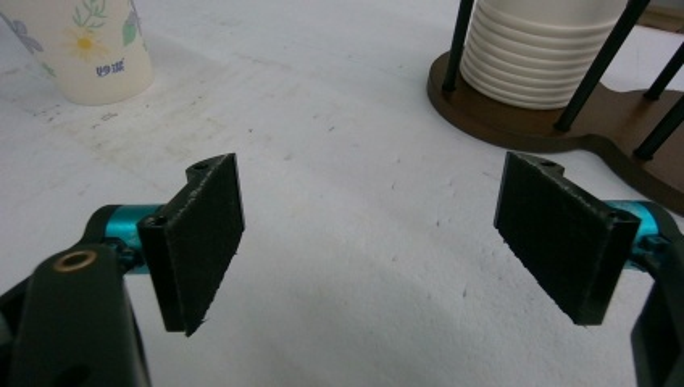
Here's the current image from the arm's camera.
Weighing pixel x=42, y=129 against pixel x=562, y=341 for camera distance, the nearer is pixel x=562, y=341.
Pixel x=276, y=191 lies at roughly 164 millimetres from the camera.
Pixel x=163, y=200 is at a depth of 158 millimetres.
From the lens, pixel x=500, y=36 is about 175 millimetres away.
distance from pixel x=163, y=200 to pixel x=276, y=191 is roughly 51 millimetres
